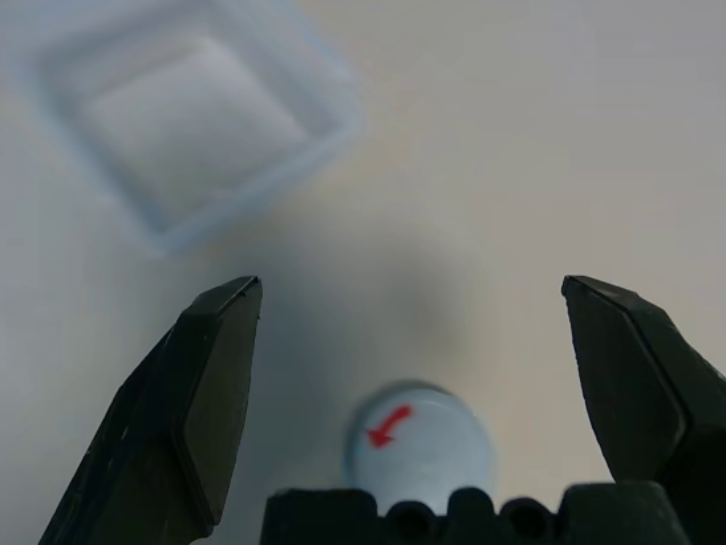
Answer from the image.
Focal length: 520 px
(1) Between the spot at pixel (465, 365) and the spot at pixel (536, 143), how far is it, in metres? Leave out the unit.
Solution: 0.122
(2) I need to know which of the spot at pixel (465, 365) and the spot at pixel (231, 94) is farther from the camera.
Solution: spot at pixel (231, 94)
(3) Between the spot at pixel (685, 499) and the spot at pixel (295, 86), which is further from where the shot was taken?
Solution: spot at pixel (295, 86)
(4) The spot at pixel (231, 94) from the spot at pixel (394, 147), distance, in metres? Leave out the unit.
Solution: 0.082
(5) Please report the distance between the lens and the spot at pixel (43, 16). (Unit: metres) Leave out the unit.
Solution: 0.257
